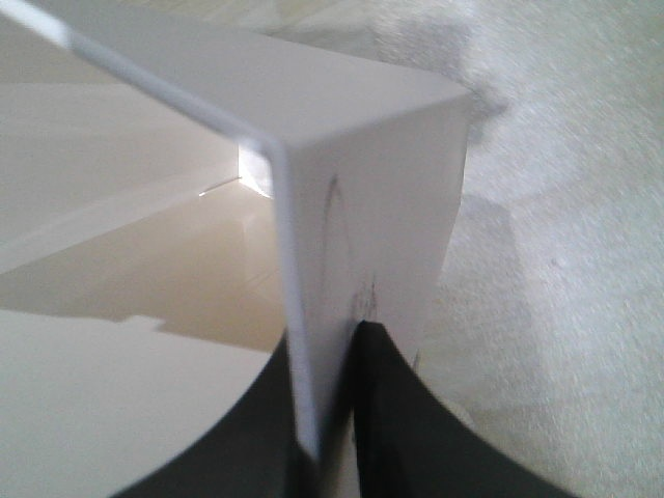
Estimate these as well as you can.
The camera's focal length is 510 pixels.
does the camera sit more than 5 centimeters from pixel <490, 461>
yep
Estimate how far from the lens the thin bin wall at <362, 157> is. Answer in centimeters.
9.9 centimeters
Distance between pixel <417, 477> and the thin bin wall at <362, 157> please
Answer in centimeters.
5.8 centimeters
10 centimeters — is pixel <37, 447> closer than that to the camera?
nope
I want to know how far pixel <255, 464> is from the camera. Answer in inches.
2.6 inches
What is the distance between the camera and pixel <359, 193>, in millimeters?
102 millimeters
